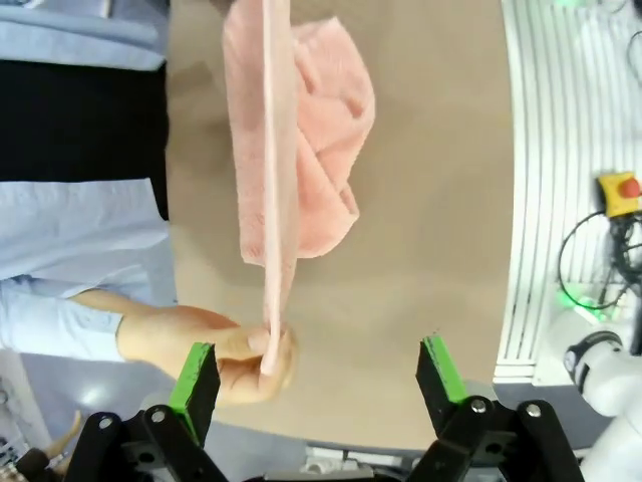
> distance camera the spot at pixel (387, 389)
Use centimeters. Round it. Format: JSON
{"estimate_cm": 61}
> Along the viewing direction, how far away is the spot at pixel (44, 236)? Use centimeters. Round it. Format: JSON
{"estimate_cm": 41}
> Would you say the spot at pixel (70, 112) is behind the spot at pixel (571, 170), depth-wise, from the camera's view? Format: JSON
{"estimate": false}
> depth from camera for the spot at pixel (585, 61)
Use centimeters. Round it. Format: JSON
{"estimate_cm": 53}
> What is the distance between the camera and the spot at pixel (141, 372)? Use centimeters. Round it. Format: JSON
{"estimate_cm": 190}
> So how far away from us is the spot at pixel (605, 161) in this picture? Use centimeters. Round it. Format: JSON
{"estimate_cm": 57}
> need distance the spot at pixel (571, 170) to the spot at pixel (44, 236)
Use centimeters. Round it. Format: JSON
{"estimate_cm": 92}
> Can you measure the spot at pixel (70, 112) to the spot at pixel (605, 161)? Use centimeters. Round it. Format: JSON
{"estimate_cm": 97}
